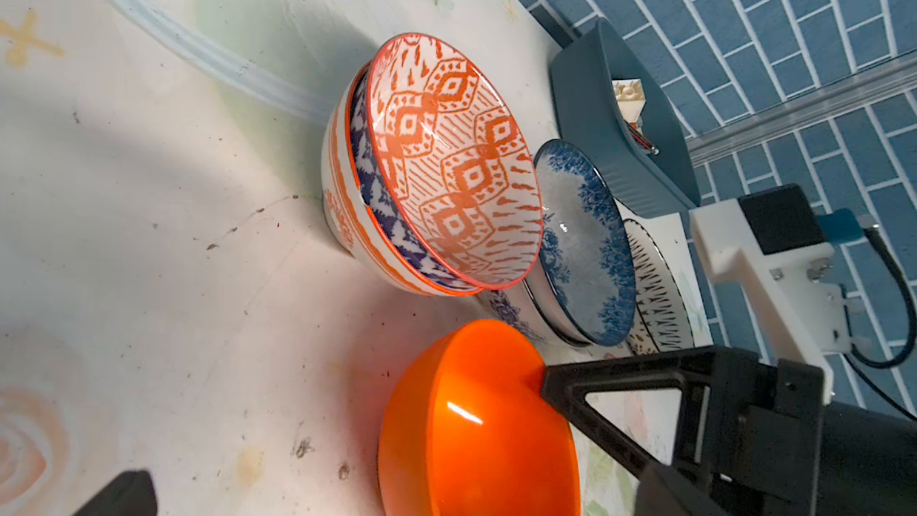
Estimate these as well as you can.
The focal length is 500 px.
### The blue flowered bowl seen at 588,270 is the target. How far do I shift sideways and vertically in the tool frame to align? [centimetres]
13.0 right, 10.5 down

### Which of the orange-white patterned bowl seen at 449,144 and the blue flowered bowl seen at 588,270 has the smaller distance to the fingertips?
orange-white patterned bowl

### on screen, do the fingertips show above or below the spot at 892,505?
above

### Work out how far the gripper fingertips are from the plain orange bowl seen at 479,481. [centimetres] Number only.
18.6

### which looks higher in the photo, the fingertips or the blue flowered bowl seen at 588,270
the blue flowered bowl seen at 588,270

